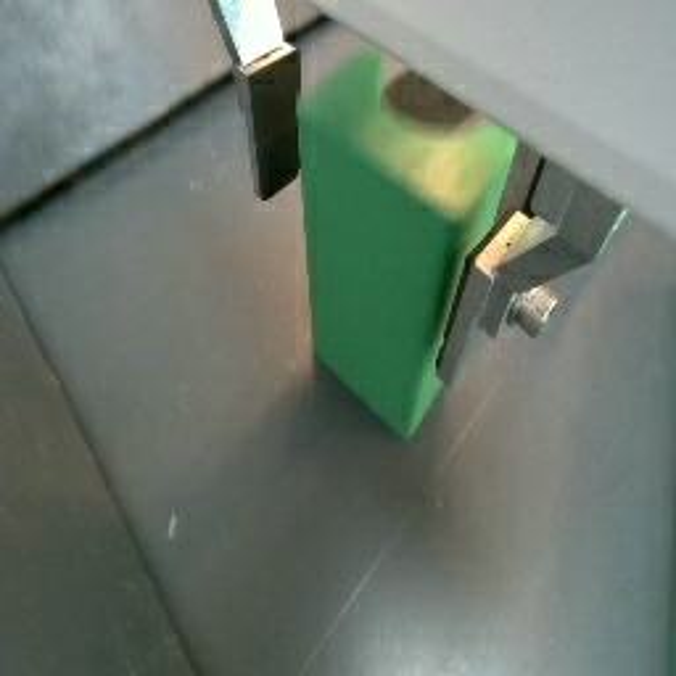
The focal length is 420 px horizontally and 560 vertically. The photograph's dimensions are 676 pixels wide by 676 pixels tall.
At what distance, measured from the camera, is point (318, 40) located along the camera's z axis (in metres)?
0.342

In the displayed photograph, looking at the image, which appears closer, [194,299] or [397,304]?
[397,304]

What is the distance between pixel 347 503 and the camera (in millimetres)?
174

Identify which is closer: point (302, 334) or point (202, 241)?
point (302, 334)

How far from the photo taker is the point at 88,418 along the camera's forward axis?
7.53 inches

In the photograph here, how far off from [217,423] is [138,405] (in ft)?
0.129

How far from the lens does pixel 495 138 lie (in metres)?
0.118

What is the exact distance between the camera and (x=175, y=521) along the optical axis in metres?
0.171

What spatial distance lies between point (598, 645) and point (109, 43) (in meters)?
0.352

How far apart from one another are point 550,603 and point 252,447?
129 millimetres

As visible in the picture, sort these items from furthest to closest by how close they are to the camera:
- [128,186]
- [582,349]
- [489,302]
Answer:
1. [128,186]
2. [582,349]
3. [489,302]

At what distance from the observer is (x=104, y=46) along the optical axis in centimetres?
26.4

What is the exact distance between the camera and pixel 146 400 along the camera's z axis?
0.196 metres

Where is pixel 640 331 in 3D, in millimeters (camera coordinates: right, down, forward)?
(161, -4, 212)

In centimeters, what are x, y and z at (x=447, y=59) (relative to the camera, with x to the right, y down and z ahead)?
(2.0, -3.6, 7.0)

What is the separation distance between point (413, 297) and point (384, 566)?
8.3 cm

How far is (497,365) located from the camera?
0.203 meters

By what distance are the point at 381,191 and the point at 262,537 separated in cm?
11.3

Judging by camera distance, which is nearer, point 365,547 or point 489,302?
point 489,302

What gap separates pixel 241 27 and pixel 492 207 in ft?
0.293

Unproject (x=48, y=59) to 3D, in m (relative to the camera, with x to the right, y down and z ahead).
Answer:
(-0.172, -0.129, 0.250)

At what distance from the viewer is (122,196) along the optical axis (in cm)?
25.8

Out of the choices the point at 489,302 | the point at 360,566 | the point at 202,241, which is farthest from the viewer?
the point at 202,241
